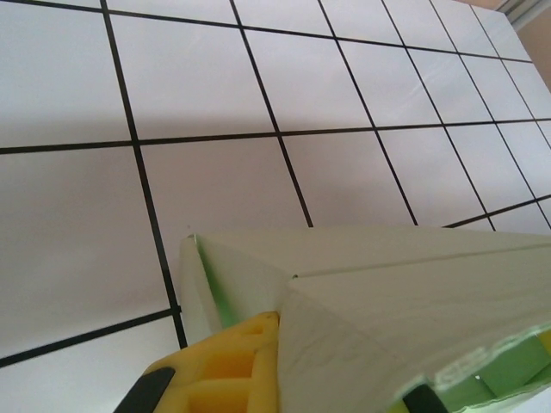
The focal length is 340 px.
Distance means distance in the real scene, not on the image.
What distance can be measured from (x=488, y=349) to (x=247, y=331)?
49 mm

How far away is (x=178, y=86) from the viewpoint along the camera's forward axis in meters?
0.228

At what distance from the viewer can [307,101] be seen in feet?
0.903

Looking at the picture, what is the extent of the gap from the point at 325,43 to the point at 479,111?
0.691 feet

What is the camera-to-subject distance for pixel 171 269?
184mm

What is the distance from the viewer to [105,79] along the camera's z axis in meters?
0.207

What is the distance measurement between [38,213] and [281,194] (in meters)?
0.138

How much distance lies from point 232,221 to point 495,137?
34.2 cm

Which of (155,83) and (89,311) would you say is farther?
(155,83)

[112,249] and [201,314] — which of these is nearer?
[201,314]

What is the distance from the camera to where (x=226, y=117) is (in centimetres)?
23.6

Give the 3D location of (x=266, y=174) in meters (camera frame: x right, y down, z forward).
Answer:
(-0.005, -0.023, 0.233)

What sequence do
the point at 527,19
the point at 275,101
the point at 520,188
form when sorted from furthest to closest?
1. the point at 527,19
2. the point at 520,188
3. the point at 275,101

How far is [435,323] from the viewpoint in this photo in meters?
0.064

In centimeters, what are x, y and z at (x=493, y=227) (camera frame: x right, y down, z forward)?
(21.0, 1.8, 32.2)

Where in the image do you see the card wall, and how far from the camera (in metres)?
(405, 297), 0.076 metres

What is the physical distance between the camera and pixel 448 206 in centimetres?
30.5

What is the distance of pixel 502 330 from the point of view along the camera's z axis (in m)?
0.061
